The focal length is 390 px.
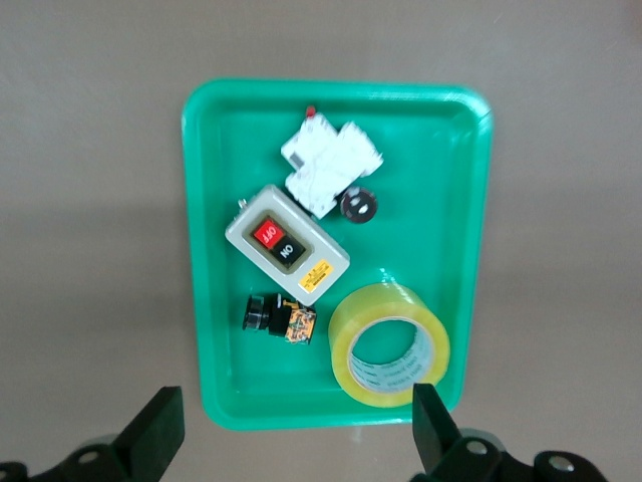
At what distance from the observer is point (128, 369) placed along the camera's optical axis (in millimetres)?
391

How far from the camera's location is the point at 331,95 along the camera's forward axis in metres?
0.322

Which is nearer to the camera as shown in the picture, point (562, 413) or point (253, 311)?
point (253, 311)

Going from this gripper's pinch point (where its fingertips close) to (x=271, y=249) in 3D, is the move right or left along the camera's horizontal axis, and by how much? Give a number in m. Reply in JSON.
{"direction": "left", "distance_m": 0.033}

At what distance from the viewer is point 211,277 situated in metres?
0.349

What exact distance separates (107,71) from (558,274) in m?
0.471

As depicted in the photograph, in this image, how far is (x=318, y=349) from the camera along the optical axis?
40.6 cm

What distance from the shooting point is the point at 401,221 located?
37.6 centimetres

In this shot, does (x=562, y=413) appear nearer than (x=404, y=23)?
No

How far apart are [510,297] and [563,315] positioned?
0.225 feet

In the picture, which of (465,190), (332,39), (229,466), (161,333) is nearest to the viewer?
(332,39)

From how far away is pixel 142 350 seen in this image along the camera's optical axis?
0.387 meters

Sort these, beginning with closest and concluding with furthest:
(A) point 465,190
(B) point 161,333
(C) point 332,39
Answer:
(C) point 332,39 < (A) point 465,190 < (B) point 161,333

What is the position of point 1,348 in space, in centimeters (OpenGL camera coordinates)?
(-31.3, -10.0, -37.4)

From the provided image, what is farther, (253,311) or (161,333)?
(161,333)

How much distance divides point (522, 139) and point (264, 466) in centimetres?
44.0

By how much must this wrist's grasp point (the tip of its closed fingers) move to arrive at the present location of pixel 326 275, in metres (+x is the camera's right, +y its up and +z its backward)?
(0.012, 0.037, -0.168)

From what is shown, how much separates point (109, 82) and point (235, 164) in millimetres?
121

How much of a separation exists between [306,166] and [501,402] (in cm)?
35.3

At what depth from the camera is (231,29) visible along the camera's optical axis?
32.0 centimetres

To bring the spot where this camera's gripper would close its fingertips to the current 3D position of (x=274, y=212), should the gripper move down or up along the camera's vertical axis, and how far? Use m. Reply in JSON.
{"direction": "up", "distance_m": 0.089}

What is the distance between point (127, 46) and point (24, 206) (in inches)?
6.59

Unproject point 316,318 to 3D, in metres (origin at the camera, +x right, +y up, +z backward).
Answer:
(-0.007, -0.070, -0.370)

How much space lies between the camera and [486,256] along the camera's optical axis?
1.302 ft

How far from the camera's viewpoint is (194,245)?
13.19 inches

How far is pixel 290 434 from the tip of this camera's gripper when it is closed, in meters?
0.304

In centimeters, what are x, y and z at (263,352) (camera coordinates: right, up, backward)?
(-6.3, -11.1, -40.1)
